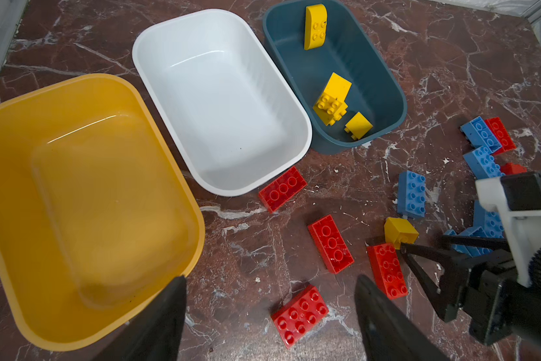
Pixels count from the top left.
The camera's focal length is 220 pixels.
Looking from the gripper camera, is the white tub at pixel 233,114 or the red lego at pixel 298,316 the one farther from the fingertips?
white tub
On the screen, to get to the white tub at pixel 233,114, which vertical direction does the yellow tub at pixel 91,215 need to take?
up
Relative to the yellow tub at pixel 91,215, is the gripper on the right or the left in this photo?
right
